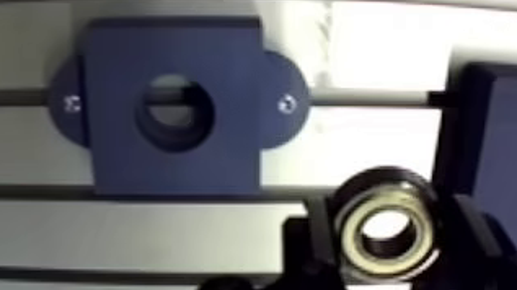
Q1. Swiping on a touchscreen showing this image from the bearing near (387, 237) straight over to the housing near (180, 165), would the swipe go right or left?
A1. Left

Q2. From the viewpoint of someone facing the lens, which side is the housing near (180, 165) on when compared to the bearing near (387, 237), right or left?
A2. Right

